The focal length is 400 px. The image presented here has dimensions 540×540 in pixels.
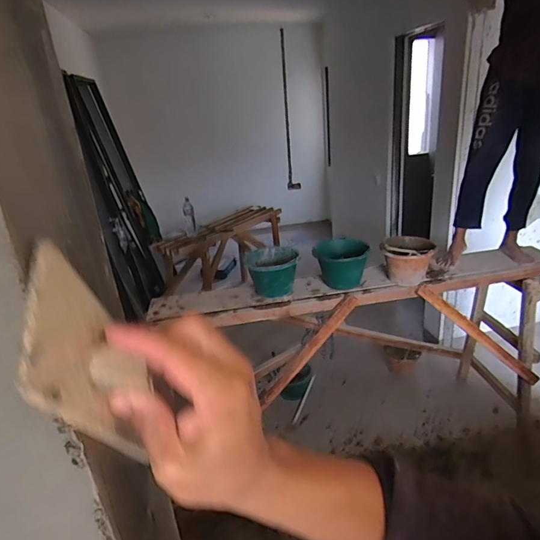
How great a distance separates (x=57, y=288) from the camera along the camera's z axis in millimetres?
190

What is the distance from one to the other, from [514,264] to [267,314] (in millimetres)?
1303

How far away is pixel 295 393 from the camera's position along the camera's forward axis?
250.1 cm

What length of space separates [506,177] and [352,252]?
0.977 meters

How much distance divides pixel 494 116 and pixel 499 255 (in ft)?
2.567

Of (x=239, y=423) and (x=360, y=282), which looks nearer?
(x=239, y=423)

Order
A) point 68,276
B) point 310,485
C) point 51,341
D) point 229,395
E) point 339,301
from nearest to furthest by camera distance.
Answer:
point 51,341, point 68,276, point 229,395, point 310,485, point 339,301

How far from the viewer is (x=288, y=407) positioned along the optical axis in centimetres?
247.0

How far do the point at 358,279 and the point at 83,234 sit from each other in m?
1.751

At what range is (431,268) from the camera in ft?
6.533

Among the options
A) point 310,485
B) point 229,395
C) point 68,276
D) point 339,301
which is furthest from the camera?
point 339,301

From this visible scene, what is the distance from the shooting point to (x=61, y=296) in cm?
19.4

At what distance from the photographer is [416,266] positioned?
178.9cm

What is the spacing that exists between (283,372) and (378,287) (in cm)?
61.2

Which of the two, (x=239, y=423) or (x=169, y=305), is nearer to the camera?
(x=239, y=423)

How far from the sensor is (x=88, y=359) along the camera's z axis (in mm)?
217

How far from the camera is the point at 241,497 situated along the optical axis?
25.2 centimetres

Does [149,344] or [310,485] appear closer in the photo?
[149,344]

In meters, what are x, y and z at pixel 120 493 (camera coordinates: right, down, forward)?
(-0.097, 0.145, 0.260)

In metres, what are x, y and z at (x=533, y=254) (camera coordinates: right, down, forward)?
(1.370, -0.079, 2.077)

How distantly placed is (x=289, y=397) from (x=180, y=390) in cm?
236.8

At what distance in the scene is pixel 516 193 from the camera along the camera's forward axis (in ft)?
6.916

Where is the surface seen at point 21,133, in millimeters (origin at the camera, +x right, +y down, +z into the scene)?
(-123, -68, 199)
